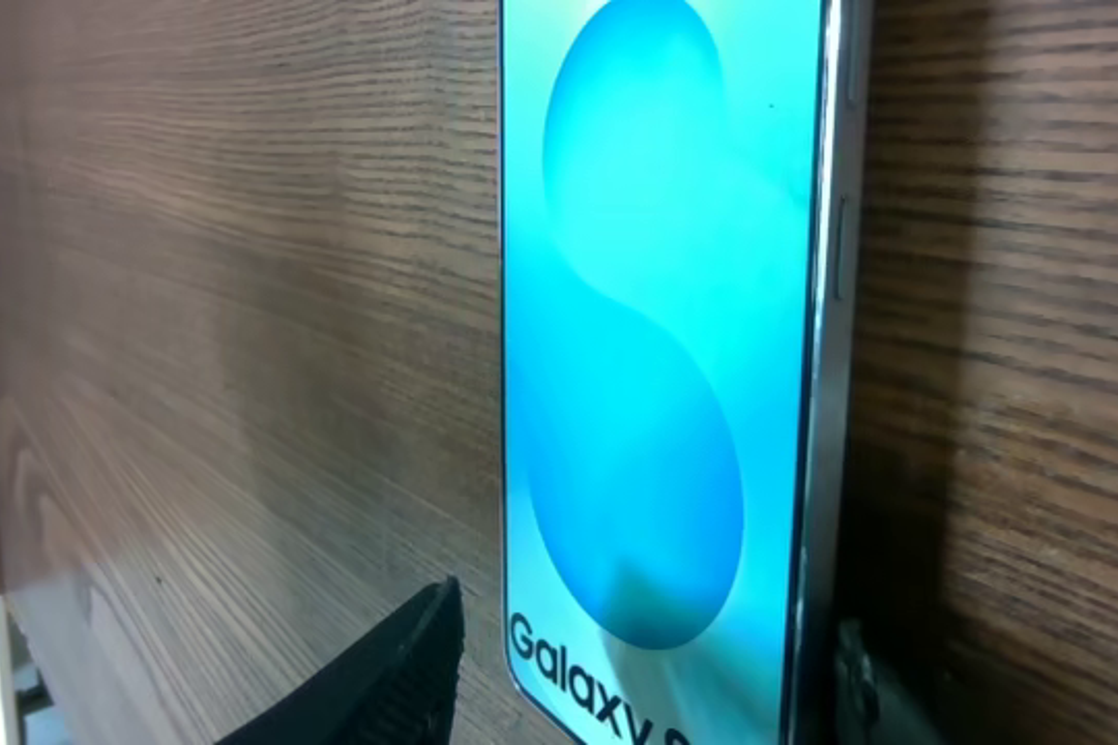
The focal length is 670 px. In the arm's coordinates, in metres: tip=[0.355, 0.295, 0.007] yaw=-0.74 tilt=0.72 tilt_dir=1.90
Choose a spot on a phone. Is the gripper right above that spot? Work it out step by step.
Phone: at (682, 102)
Going straight down, the gripper lands at: (646, 611)
Gap right in the picture ≈ 0.006 m
Gap up in the picture ≈ 0.069 m
Picture right, in the arm's axes = (cos(yaw), sin(yaw)) = (cos(-0.74), sin(-0.74)) = (0.738, -0.674)
Picture up, in the arm's axes = (-sin(yaw), cos(yaw)) = (0.674, 0.738)
Move = gap right × picture right + gap up × picture up = 0.006 × (0.738, -0.674) + 0.069 × (0.674, 0.738) = (0.051, 0.047) m
Goal = tip + move = (0.355, 0.295) + (0.051, 0.047) = (0.406, 0.342) m
Length of the move = √(0.051² + 0.047²) = 0.069 m
Lined up (within 0.02 m)? 0.069 ≥ 0.02, so no
